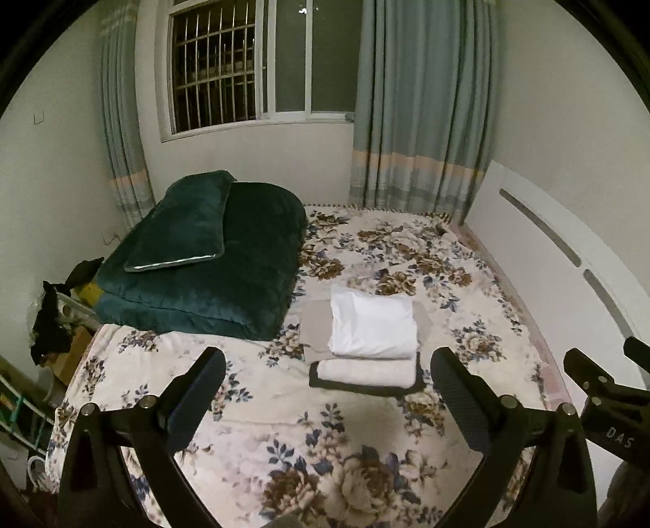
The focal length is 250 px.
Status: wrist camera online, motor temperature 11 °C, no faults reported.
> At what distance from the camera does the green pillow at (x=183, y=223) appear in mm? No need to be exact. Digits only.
787
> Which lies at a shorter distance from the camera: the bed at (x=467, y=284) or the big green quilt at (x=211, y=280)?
big green quilt
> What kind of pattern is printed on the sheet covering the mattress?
Floral
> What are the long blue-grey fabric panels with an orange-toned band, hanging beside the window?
Curtains
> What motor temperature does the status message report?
11 °C
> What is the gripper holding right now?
Nothing
